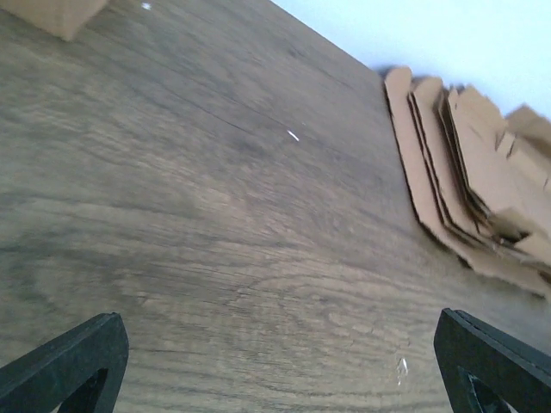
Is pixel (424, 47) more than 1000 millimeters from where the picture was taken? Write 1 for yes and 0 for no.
0
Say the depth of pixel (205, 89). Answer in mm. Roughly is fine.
304
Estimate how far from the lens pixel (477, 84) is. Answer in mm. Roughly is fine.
599
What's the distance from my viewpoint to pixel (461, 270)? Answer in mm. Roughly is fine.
404
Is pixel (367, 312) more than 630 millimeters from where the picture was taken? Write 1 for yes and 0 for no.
0
